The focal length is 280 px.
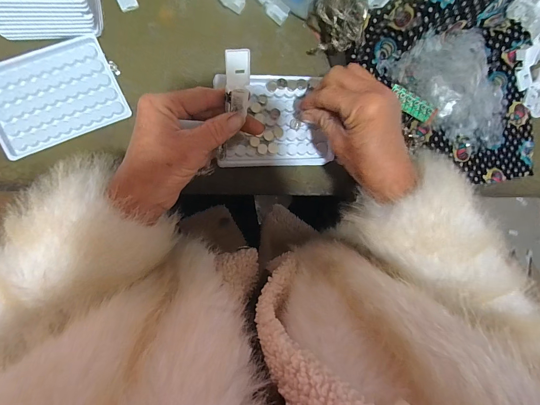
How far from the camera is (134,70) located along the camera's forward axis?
0.32 meters

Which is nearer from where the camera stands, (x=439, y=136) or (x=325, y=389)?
(x=325, y=389)

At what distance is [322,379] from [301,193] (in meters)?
0.23

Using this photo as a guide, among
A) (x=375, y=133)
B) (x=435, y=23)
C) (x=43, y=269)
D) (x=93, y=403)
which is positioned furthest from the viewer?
(x=435, y=23)

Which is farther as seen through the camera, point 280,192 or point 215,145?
point 280,192

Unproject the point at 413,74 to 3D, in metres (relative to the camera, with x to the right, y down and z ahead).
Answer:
(0.185, -0.165, 0.364)

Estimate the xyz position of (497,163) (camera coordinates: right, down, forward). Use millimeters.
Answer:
(314, -54, 389)

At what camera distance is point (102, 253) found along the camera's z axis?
0.656ft

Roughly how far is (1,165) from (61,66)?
121 millimetres

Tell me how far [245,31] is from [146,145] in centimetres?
21.5

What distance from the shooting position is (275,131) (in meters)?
0.31

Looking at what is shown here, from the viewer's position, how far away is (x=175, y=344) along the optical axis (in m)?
0.17

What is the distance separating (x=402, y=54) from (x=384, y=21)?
46mm

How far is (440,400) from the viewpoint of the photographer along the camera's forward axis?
153 mm

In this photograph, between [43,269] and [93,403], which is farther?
[43,269]

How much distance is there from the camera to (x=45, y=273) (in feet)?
0.64

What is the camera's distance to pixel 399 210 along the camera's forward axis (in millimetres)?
244

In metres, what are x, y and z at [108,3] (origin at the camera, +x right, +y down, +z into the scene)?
(-0.176, -0.217, 0.307)

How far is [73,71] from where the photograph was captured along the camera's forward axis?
30.3cm

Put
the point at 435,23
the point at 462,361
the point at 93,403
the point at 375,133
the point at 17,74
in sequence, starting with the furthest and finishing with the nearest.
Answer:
the point at 435,23, the point at 17,74, the point at 375,133, the point at 462,361, the point at 93,403

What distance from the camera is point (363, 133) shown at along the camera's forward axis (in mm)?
233

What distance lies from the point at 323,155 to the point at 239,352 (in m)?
0.23

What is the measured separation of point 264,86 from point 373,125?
0.14 metres
